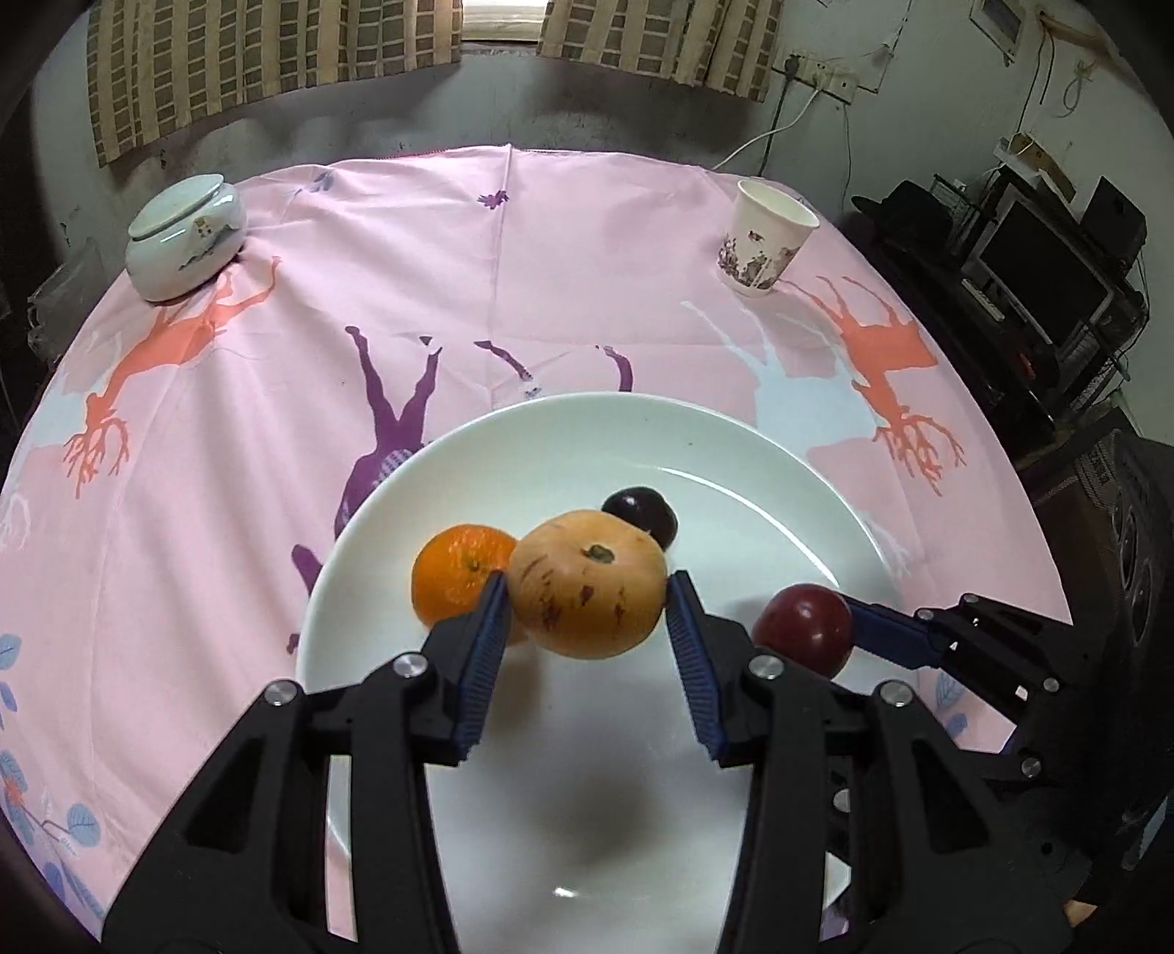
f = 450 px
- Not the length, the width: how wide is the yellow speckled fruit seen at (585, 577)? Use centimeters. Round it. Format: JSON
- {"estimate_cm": 4}
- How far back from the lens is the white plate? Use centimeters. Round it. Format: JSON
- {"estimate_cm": 13}
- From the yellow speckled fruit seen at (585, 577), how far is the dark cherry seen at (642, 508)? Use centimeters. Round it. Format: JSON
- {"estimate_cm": 9}
